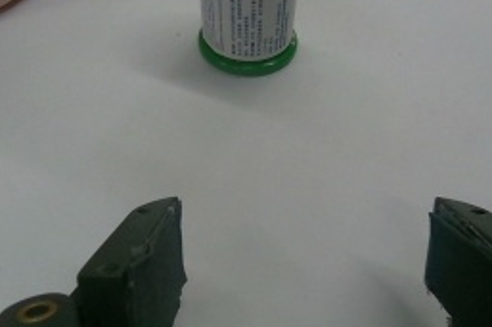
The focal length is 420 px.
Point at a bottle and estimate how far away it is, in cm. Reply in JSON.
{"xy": [249, 18], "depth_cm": 14.1}
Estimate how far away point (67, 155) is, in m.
0.139
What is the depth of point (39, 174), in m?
0.134
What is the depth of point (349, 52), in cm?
17.2
